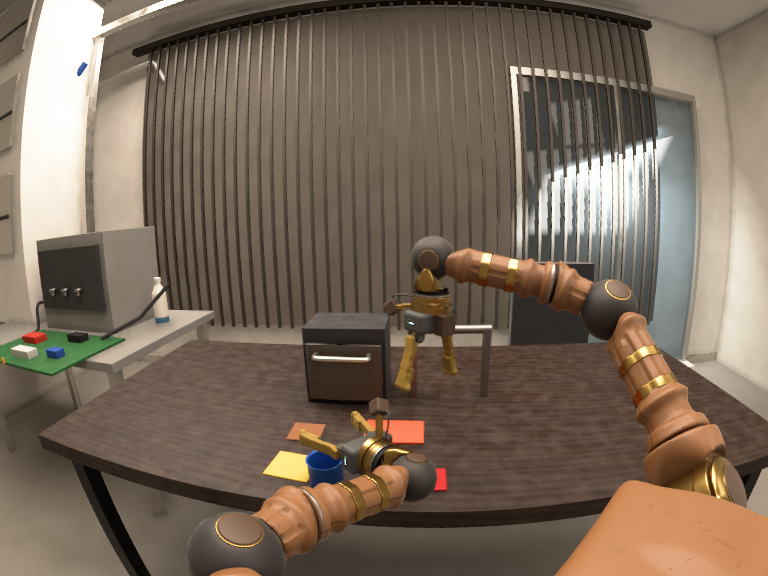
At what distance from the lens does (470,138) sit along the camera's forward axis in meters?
2.600

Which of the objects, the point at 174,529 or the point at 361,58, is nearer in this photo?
the point at 174,529

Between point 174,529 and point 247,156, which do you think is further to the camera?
point 247,156

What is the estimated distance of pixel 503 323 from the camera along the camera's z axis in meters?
2.832

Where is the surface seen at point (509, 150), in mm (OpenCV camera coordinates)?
(888, -973, 2523)

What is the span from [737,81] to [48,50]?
534.7 cm

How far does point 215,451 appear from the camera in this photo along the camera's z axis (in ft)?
2.535

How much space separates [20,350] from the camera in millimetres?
1111

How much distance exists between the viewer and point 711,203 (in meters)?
2.526

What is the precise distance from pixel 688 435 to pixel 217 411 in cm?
104.1

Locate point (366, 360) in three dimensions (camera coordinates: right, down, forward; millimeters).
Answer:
(-43, 179, 942)

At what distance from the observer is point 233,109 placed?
8.875ft

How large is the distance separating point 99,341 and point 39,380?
6.632 feet

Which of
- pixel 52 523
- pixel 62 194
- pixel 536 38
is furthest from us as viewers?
pixel 536 38

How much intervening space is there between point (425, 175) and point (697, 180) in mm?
2349

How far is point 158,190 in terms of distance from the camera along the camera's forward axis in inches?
113.69

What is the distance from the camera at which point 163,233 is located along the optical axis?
285.8cm

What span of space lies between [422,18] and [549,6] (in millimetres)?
1001

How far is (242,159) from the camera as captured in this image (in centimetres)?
277.7

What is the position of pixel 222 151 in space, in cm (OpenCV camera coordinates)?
(-124.9, -105.5, 268.6)

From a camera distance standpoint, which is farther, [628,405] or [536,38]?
[536,38]

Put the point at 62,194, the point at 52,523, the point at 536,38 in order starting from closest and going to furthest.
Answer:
1. the point at 52,523
2. the point at 62,194
3. the point at 536,38

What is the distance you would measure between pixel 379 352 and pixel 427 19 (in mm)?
2674
